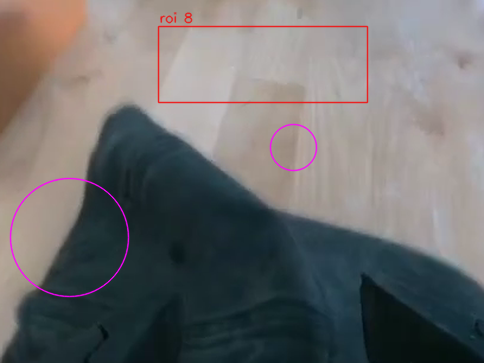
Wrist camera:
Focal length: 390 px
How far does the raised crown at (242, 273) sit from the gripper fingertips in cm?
about 5.8 cm

